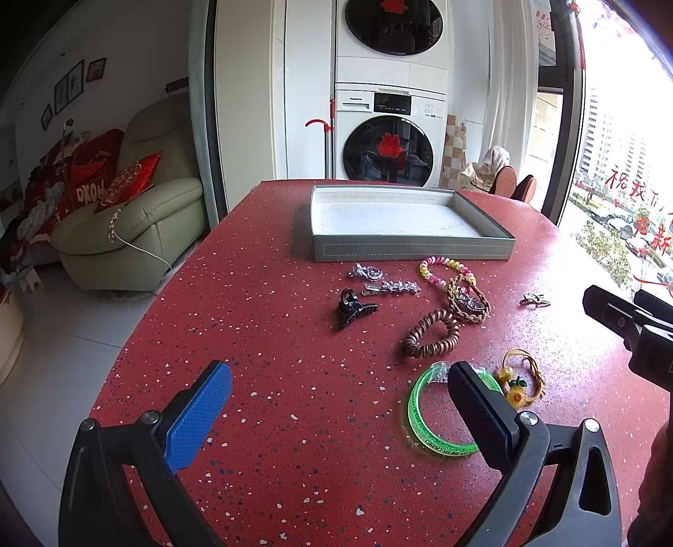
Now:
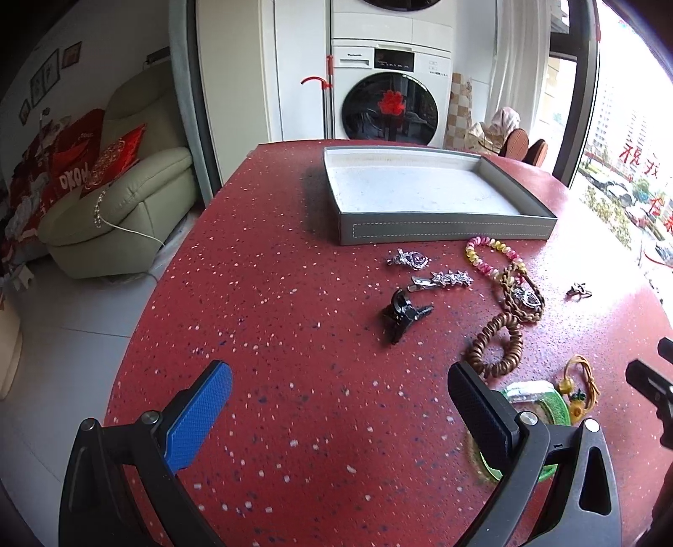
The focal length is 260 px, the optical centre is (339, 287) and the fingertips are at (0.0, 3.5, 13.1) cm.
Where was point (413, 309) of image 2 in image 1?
[359, 304]
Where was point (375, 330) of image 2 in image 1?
[329, 321]
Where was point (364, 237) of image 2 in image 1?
[332, 256]
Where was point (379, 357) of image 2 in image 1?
[329, 339]
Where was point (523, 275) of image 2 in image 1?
[470, 285]
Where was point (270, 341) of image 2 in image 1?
[249, 324]
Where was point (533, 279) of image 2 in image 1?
[483, 290]
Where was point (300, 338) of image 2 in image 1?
[272, 323]
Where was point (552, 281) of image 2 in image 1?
[506, 292]
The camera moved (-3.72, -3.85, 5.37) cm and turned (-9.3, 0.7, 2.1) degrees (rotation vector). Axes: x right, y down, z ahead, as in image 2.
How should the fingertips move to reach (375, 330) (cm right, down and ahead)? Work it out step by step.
Same point in image 1: (329, 321)
Lens distortion: small
Corrected for the turn = (329, 321) rotated by (9.3, -0.7, -2.1) degrees = (326, 279)
Shift in y = 279 - 330 = -51 px
Pixels from centre = 279 - 287 = -8 px
Depth = (focal length * move down - pixels from centre * move ahead) / shift = (260 * (-3.85) - (-8) * 5.37) / (-51) = (-1001 - (-42.96)) / (-51) = -958.04 / (-51) = 18.8 cm
Right of the camera = (x - centre x) * depth / focal length = (375 - 339) * 18.8 / 260 = 2.6 cm
Down from the camera = (y - centre y) * depth / focal length = (330 - 287) * 18.8 / 260 = 3.1 cm
Offset = (right, down, depth) - fingertips = (2.6, 3.1, 18.8) - (0.0, 3.5, 13.1) = (2.6, -0.4, 5.7) cm
Would the fingertips close on that exact spot? no
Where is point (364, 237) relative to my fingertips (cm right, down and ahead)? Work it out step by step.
Same point in image 1: (332, 256)
Lens distortion: small
Corrected for the turn = (332, 256) rotated by (9.3, -0.7, -2.1) degrees = (327, 212)
Shift in x = 327 - 364 = -37 px
Pixels from centre = 327 - 339 = -12 px
Depth = (focal length * move right - pixels from centre * move ahead) / shift = (260 * (-3.72) - (-12) * 5.37) / (-37) = (-967.2 - (-64.44)) / (-37) = -902.76 / (-37) = 24.4 cm
Right of the camera = (x - centre x) * depth / focal length = (364 - 339) * 24.4 / 260 = 2.3 cm
Down from the camera = (y - centre y) * depth / focal length = (237 - 287) * 24.4 / 260 = -4.7 cm
Offset = (right, down, depth) - fingertips = (2.3, -4.7, 24.4) - (0.0, 3.5, 13.1) = (2.3, -8.2, 11.3) cm
Would the fingertips close on that exact spot? no
